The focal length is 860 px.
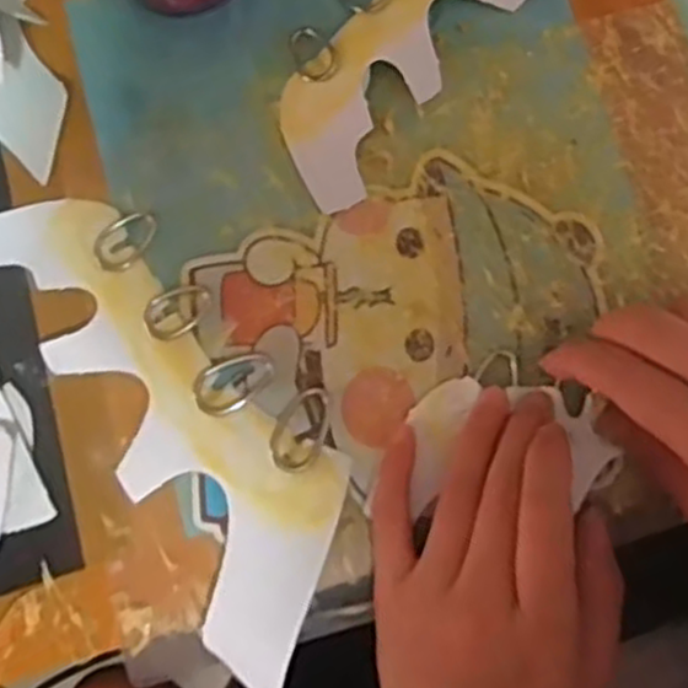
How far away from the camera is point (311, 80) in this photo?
1.211 feet

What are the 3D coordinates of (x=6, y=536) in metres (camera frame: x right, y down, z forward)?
(-0.133, 0.071, 0.384)

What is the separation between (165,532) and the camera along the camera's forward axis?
38.2 cm

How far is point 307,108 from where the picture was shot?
36.9 cm

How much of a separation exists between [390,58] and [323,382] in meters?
0.142

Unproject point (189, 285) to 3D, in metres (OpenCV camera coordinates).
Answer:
(-0.065, -0.028, 0.377)

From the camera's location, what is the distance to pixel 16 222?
387mm

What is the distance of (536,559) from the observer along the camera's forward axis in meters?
0.316

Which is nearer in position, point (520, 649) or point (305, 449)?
point (520, 649)

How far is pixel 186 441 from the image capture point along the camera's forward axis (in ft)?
1.230

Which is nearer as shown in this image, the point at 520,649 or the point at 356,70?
the point at 520,649

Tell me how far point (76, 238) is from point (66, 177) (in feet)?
0.095

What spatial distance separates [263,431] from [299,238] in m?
0.080

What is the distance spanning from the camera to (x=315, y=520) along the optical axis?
36.8 cm

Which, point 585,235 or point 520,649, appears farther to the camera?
point 585,235

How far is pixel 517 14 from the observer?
0.362m

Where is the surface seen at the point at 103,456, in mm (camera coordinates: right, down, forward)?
(-98, 42, 385)

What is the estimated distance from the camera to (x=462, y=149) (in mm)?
365

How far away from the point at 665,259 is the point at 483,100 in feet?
0.340

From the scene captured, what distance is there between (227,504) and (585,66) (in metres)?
0.238

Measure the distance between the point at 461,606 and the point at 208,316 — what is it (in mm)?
150
